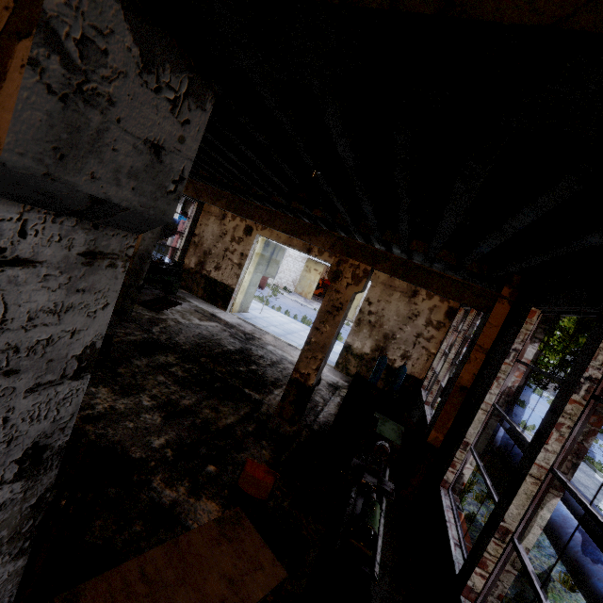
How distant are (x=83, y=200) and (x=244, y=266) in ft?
42.9

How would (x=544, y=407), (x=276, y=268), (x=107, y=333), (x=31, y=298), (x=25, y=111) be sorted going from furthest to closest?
1. (x=544, y=407)
2. (x=276, y=268)
3. (x=107, y=333)
4. (x=31, y=298)
5. (x=25, y=111)

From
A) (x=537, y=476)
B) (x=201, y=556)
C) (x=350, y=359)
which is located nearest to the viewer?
(x=201, y=556)

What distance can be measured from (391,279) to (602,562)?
8.69 meters

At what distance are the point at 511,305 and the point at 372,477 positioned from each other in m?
3.98

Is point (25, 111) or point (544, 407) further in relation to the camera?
point (544, 407)

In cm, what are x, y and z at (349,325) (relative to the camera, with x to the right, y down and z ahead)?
(422, 213, 2673)

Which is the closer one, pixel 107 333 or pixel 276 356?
pixel 107 333

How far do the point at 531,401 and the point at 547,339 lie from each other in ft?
77.1

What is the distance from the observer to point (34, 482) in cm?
132

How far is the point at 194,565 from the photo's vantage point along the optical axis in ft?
8.22

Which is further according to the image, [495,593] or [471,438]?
[471,438]

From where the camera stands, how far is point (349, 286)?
6453mm

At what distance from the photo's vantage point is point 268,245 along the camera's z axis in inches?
578

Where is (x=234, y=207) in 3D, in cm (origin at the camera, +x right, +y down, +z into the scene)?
(-168, -234, 752)

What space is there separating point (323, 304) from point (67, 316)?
566 centimetres

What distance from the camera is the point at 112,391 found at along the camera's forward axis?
5.47 metres

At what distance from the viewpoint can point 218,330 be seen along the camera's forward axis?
36.5ft

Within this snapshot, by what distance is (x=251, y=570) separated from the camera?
265 centimetres

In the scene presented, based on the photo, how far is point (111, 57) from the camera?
2.66 feet

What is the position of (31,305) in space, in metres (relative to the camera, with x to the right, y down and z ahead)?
(-0.91, 0.01, 1.02)

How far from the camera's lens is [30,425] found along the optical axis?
1192mm

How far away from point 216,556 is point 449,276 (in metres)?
5.48
